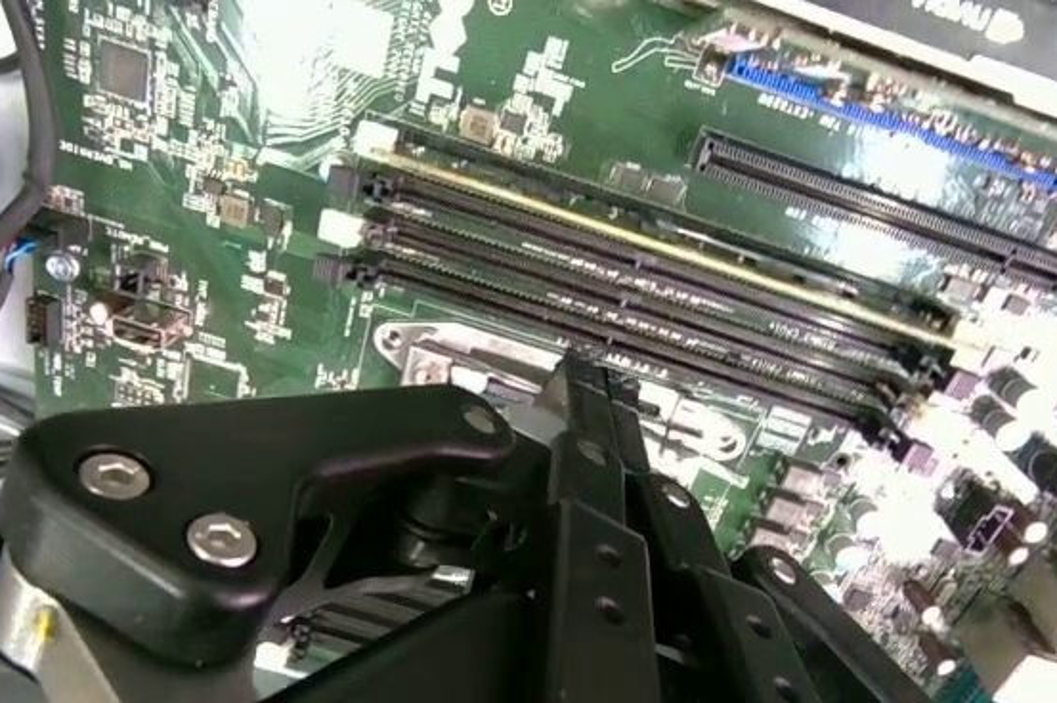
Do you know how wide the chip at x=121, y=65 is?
About 1.2 centimeters, judging by the image.
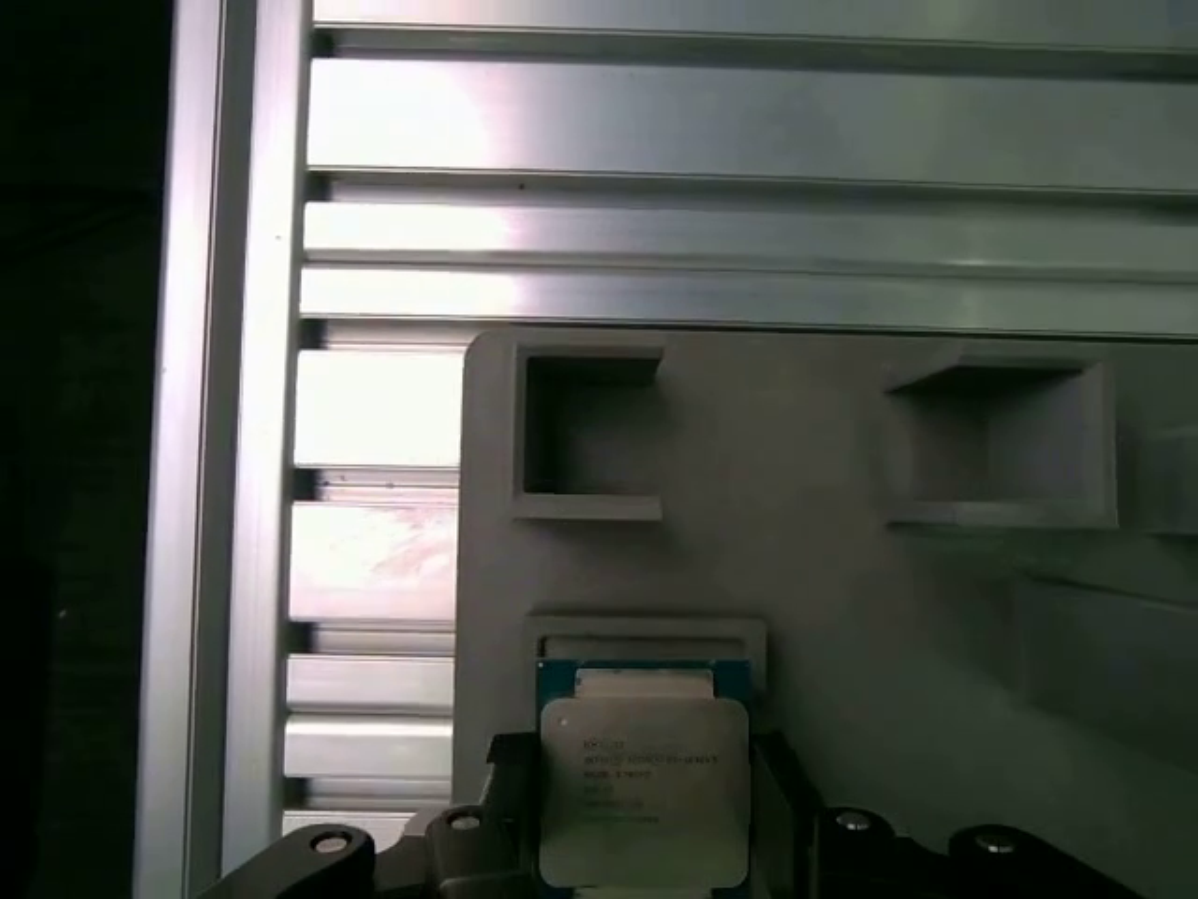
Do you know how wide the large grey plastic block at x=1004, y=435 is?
About 4.9 centimeters, judging by the image.
